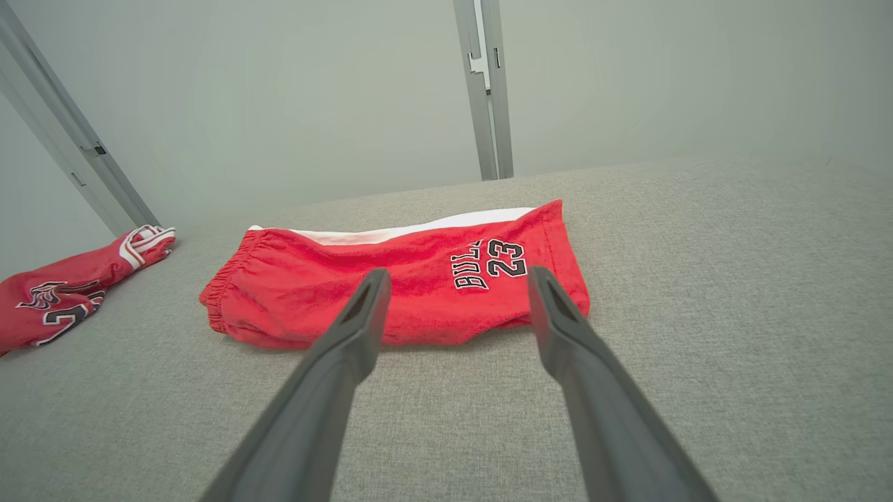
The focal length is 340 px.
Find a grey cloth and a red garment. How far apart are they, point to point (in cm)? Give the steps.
Grey cloth: pixel (733, 249), depth ≈ 27.4 cm
Red garment: pixel (460, 259), depth ≈ 28.5 cm
Difference across the image ≈ 22.2 cm
Depth difference = 28.5 - 27.4 = 1.1 cm
Total distance = √(difference across the image² + depth difference²) = √(22.2² + 1.1²) = 22.2 cm
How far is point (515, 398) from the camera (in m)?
0.211
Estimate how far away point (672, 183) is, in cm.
38.4
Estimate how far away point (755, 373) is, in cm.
19.5
